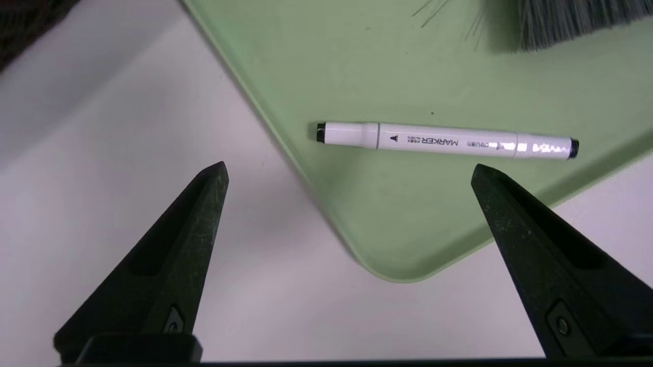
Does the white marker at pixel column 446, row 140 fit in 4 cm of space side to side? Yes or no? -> Yes.
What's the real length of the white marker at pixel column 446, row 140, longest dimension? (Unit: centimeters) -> 15.1 cm.
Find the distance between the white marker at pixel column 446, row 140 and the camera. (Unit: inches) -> 7.5 in.
